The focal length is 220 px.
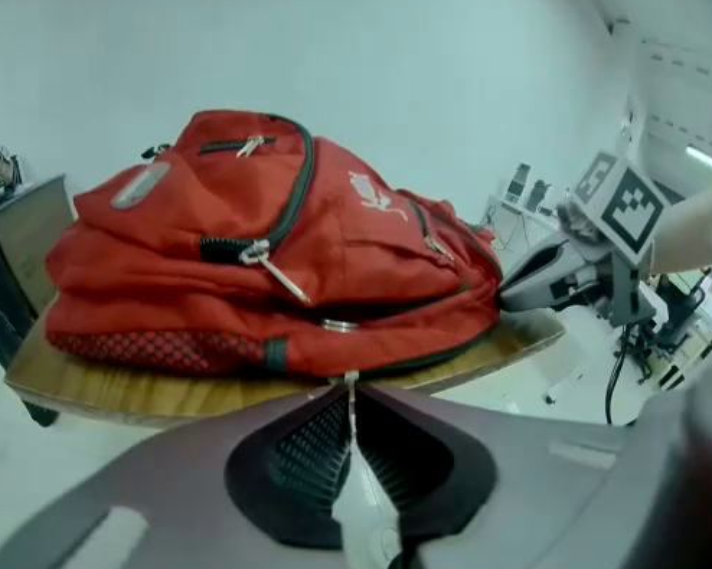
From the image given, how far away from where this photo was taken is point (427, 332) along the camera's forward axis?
0.164 m

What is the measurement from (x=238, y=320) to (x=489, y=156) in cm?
147.7

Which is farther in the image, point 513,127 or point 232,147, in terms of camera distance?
point 513,127

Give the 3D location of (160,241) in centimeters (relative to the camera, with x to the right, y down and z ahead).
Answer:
(-10.8, -2.4, 9.4)

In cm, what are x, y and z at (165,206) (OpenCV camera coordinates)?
(-11.3, -4.7, 9.9)

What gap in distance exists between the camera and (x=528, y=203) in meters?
1.119

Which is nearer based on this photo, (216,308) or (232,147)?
(216,308)

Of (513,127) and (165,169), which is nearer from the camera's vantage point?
(165,169)

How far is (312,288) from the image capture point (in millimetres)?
136

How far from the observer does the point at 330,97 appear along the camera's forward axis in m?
0.718

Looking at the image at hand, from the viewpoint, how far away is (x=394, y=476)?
0.079 m

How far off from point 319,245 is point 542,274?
0.699ft

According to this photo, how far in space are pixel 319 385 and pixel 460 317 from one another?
0.453 feet

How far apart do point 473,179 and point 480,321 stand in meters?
1.271

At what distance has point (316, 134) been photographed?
31.52 inches

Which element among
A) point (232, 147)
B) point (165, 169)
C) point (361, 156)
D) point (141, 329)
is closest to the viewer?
point (141, 329)

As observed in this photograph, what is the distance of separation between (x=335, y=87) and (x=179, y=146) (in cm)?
83.2

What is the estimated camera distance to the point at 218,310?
0.104 m

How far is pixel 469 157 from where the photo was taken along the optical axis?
1038 millimetres

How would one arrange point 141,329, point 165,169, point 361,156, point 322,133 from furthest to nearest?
point 361,156, point 322,133, point 165,169, point 141,329

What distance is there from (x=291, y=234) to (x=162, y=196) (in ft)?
0.293

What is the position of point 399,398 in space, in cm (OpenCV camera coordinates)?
(2.0, 5.1, 9.0)

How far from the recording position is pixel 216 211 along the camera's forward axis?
0.370ft
